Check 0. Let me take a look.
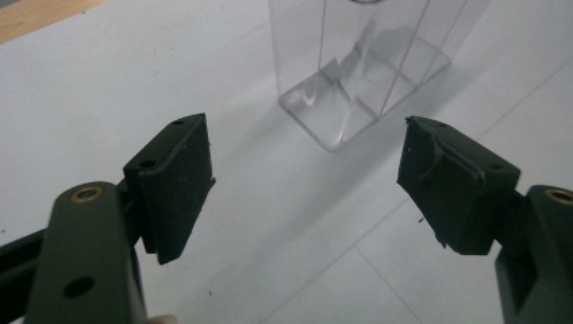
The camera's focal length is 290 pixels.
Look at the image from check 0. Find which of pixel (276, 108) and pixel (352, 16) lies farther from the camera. I'd go with pixel (276, 108).
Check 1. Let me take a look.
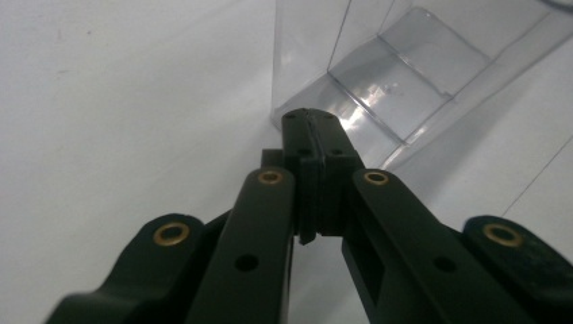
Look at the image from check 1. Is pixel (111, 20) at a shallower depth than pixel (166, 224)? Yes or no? no
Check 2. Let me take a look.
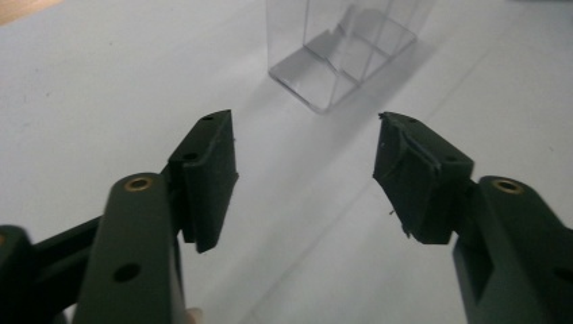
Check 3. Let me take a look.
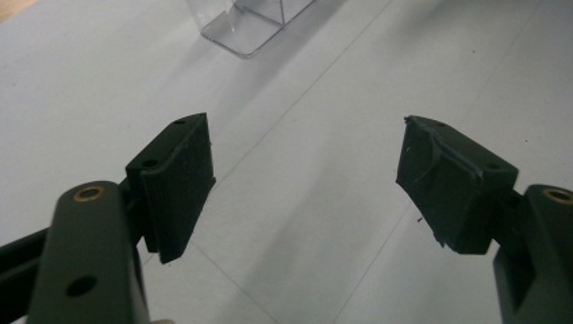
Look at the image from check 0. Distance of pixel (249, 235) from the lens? Roughly 16.1 cm.
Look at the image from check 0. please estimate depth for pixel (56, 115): Pixel (56, 115) sits about 20.3 cm away.
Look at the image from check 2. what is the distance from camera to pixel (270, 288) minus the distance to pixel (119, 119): That's about -4.7 cm.
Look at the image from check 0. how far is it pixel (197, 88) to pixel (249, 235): 11.5 cm or so.
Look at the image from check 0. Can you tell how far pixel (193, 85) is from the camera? Around 21.3 cm.
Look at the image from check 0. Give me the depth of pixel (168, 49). Around 23.2 cm.
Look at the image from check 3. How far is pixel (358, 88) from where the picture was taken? Roughly 19.2 cm.
